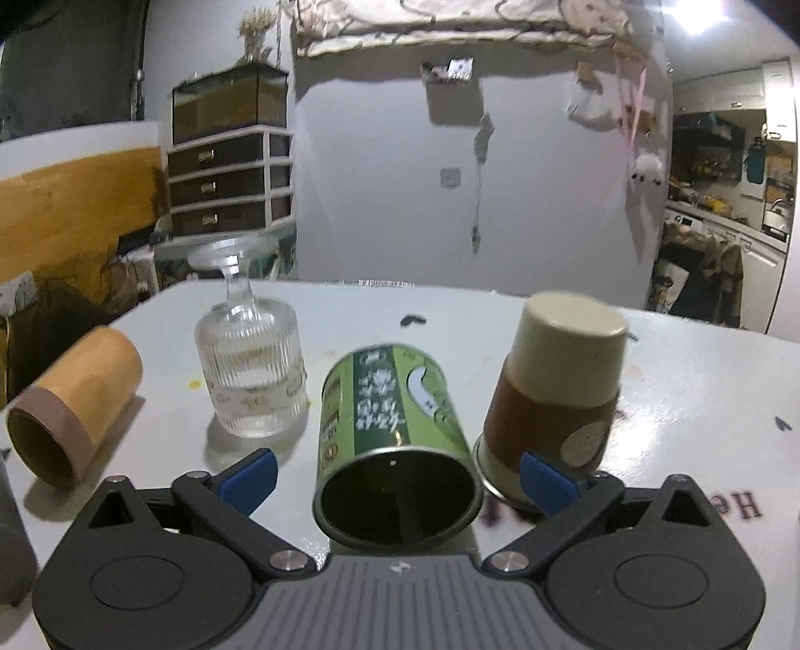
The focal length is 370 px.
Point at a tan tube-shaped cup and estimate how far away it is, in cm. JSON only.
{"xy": [554, 402], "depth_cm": 16.4}
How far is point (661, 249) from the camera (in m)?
0.94
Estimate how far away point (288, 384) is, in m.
0.24
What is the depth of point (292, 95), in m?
0.85
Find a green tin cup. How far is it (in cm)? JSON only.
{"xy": [398, 407], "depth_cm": 15.3}
